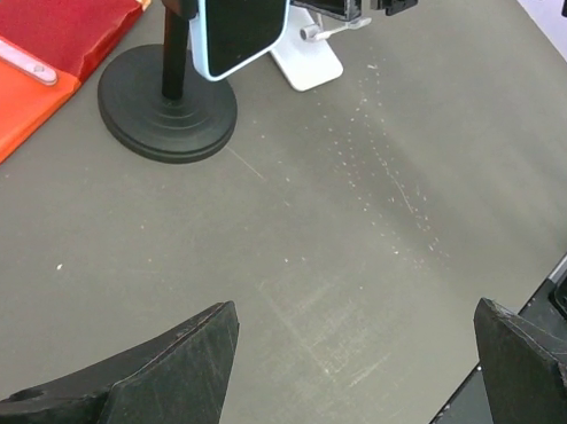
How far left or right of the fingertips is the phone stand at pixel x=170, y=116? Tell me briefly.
15 cm left, approximately.
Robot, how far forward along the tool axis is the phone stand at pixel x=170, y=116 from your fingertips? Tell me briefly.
24 cm forward.
